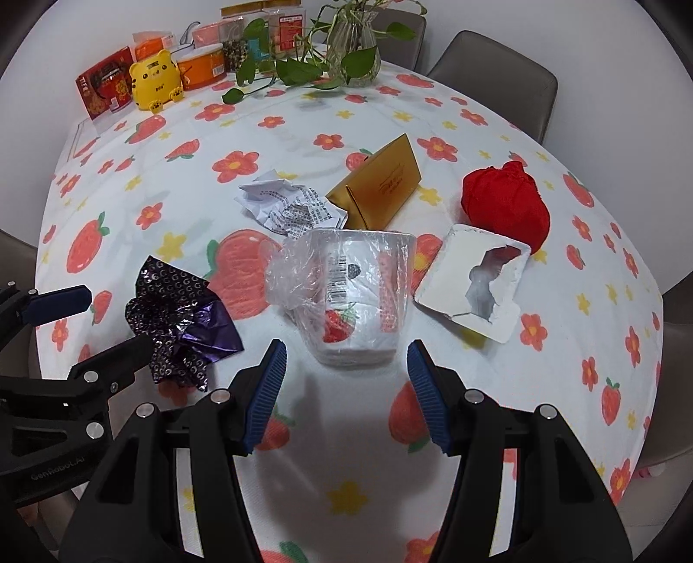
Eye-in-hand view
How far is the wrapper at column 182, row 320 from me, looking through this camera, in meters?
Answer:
approx. 0.155 m
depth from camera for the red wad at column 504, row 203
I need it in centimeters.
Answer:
approx. 17.0 cm
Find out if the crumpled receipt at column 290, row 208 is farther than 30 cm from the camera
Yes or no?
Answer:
no
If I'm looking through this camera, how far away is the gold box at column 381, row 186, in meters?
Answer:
approx. 0.202 m
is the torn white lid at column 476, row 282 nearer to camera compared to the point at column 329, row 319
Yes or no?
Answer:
no
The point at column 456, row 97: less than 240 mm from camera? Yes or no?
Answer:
no
